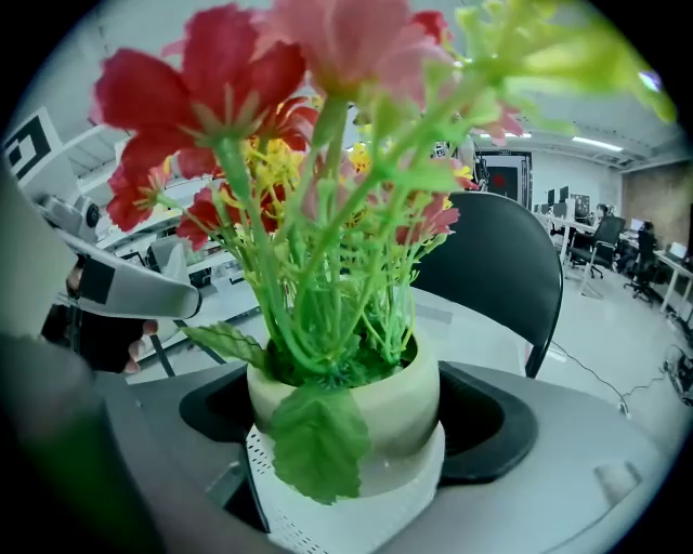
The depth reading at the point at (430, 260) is 0.258 m.
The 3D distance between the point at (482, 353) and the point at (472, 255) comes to 0.140 m.
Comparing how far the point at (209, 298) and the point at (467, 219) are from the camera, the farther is the point at (209, 298).
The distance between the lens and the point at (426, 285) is 0.265 m.
